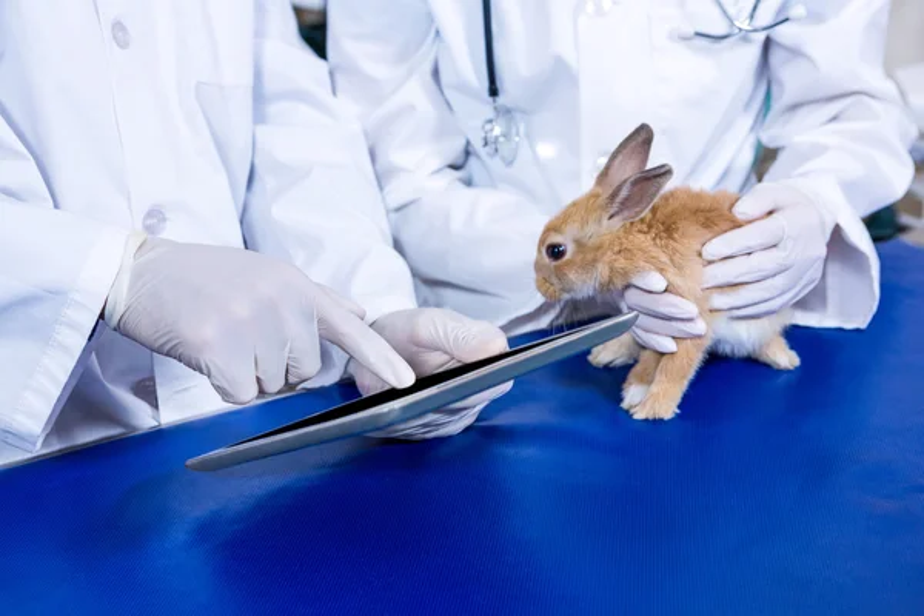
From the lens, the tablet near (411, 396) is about 58.7 centimetres away.
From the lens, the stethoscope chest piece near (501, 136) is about 88.3 centimetres away.
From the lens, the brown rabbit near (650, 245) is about 71.5 centimetres away.
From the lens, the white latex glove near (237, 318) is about 66.9 centimetres away.
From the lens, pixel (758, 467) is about 66.2 centimetres away.
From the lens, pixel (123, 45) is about 74.9 centimetres away.
